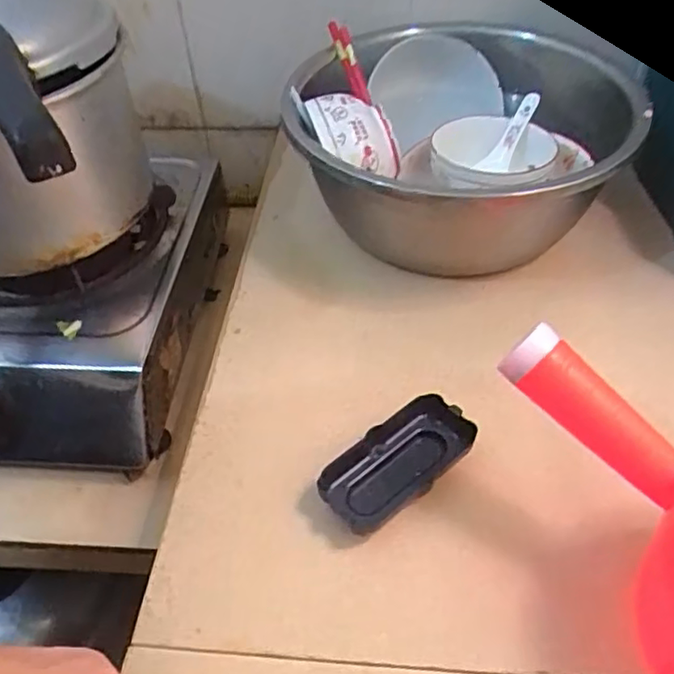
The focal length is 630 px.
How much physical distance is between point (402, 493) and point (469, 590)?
73 mm

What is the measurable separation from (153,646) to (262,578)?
7.2 cm

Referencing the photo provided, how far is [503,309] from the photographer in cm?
51.4

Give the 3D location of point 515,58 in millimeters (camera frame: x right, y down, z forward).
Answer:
(174, -272, 612)

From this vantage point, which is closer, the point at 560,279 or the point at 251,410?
the point at 251,410

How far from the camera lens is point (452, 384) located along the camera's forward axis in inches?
18.91

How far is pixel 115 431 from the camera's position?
52.9 centimetres

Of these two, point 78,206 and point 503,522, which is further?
point 78,206

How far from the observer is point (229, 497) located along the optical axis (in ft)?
1.400

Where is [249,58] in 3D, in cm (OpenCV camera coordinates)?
(-12.6, -40.1, 90.2)

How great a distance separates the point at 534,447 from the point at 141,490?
0.344 meters

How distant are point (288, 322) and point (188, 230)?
0.174m

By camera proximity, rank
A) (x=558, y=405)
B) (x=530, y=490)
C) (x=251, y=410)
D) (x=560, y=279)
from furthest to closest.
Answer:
1. (x=560, y=279)
2. (x=251, y=410)
3. (x=530, y=490)
4. (x=558, y=405)

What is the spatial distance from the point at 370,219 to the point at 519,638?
31.7cm

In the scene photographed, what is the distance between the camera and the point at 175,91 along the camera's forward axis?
2.401ft

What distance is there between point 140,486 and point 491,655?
0.344 metres

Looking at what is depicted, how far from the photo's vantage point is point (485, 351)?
488 mm

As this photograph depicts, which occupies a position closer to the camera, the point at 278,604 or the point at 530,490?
the point at 278,604

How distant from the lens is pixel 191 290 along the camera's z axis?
2.040 feet

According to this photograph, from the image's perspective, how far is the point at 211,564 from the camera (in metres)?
0.397

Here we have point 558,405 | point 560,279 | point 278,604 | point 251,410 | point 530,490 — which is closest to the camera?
point 558,405

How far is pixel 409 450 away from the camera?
43.8 cm

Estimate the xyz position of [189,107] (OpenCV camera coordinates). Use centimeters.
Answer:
(-17.4, -27.0, 73.8)
